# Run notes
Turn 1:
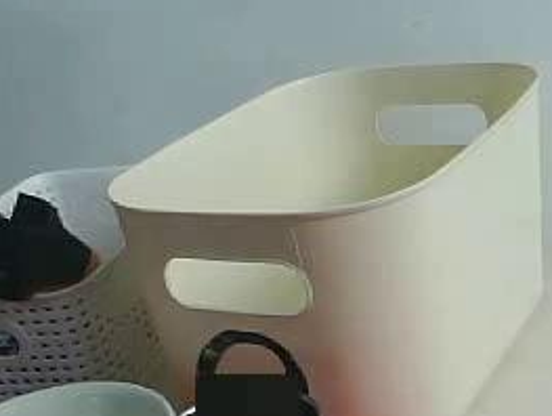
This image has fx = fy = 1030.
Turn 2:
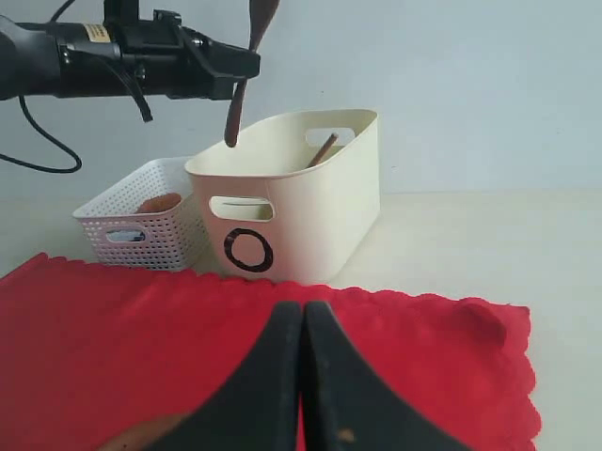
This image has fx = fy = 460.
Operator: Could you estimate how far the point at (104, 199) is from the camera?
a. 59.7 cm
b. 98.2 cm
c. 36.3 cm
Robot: a
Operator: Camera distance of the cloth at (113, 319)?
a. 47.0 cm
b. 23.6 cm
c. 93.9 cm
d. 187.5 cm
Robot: a
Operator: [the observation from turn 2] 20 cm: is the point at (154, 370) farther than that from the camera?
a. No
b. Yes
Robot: b
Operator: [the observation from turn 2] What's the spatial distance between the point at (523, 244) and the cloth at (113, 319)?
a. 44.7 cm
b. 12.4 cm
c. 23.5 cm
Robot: a
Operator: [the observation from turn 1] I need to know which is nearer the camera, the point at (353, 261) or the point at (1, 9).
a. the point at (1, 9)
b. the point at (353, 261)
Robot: b
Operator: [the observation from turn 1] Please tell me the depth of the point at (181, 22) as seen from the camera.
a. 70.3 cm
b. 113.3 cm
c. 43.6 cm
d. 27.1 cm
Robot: a
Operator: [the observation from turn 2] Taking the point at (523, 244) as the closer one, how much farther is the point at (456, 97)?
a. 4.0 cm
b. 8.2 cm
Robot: b
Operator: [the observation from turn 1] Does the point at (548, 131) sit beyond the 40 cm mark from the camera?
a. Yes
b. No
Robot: a
